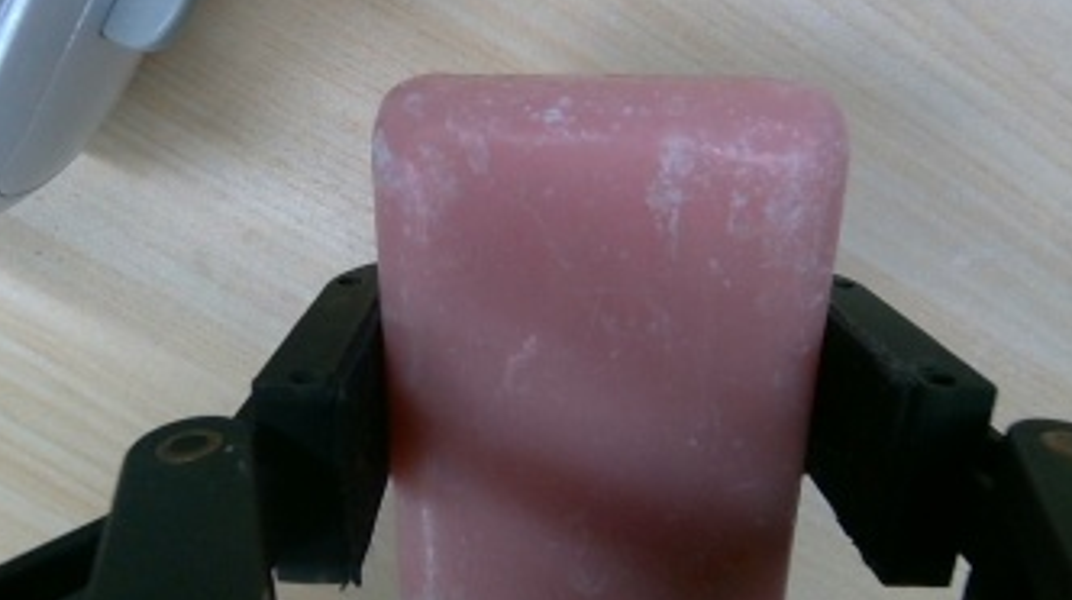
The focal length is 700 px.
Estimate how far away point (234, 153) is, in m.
0.144
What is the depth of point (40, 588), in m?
0.062
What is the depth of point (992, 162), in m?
0.134
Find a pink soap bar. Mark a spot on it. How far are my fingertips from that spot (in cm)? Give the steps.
Where the fingertips would meet: at (584, 311), depth ≈ 11.2 cm
Pink soap bar: at (608, 208), depth ≈ 7.1 cm
Forward = object depth - fingertip depth = 7.1 - 11.2 = -4.1 cm
Right of the fingertips ≈ -0.1 cm
Down from the fingertips ≈ -1.3 cm
Straight-line distance = √(forward² + right² + down²) = √((-4.1)² + (-0.1)² + (-1.3)²) = 4.3 cm
